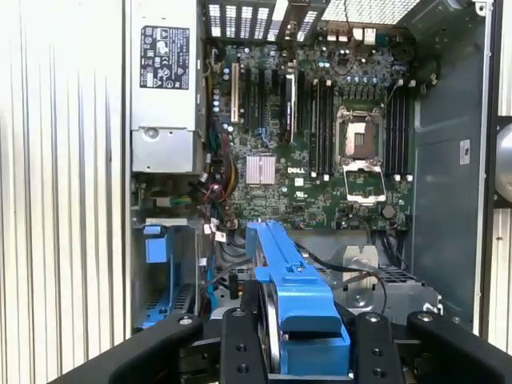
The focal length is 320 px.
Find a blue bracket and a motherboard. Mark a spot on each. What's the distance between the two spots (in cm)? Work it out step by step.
Blue bracket: pixel (306, 310), depth: about 10.1 cm
Motherboard: pixel (322, 163), depth: about 49.3 cm
Difference in the image plane: about 12.4 cm
Depth difference = 49.3 - 10.1 = 39.2 cm
Total distance = sqrt(difference in the image plane^2 + depth difference^2) = sqrt(12.4^2 + 39.2^2) = 41.1 cm
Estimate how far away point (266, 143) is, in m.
0.49
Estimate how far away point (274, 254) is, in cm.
16.1
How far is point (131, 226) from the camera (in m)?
0.34
